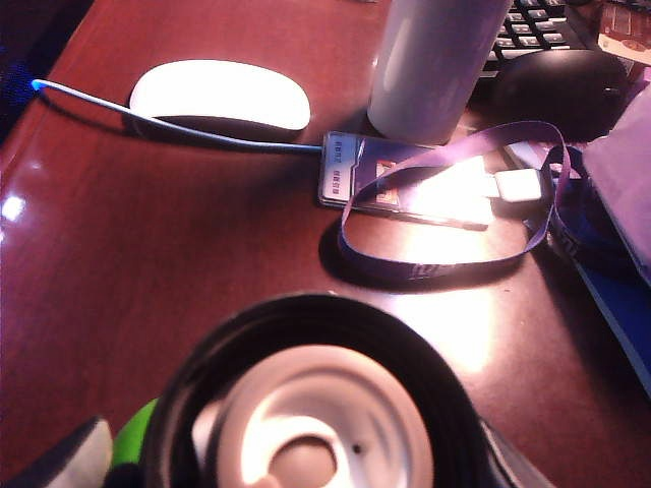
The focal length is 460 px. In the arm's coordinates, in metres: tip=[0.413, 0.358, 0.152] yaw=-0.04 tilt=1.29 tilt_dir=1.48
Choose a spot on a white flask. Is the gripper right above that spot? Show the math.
White flask: at (437, 41)
Going straight down, the gripper lands at: (288, 422)
Error right in the picture ≈ 0.065 m
Error up in the picture ≈ 0.223 m
Picture right, in the arm's axes = (cos(yaw), sin(yaw)) = (cos(-0.04), sin(-0.04)) = (0.999, -0.040)
Picture up, in the arm's axes = (-sin(yaw), cos(yaw)) = (0.040, 0.999)
Move = error right · picture right + error up · picture up = 0.065 · (0.999, -0.040) + 0.223 · (0.040, 0.999) = (0.074, 0.220) m
Target = tip + move = (0.413, 0.358) + (0.074, 0.220) = (0.487, 0.578) m
Length of the move = √(0.074² + 0.220²) = 0.232 m
Lined up (within 0.02 m)? 0.232 ≥ 0.02, so no
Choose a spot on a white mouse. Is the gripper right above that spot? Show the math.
White mouse: at (195, 94)
Going straight down, the gripper lands at: (288, 422)
Error right in the picture ≈ -0.071 m
Error up in the picture ≈ 0.228 m
Picture right, in the arm's axes = (cos(yaw), sin(yaw)) = (cos(-0.04), sin(-0.04)) = (0.999, -0.040)
Picture up, in the arm's axes = (-sin(yaw), cos(yaw)) = (0.040, 0.999)
Move = error right · picture right + error up · picture up = -0.071 · (0.999, -0.040) + 0.228 · (0.040, 0.999) = (-0.062, 0.231) m
Target = tip + move = (0.413, 0.358) + (-0.062, 0.231) = (0.351, 0.589) m
Length of the move = √((-0.062)² + 0.231²) = 0.239 m
Lined up (within 0.02 m)? 0.239 ≥ 0.02, so no
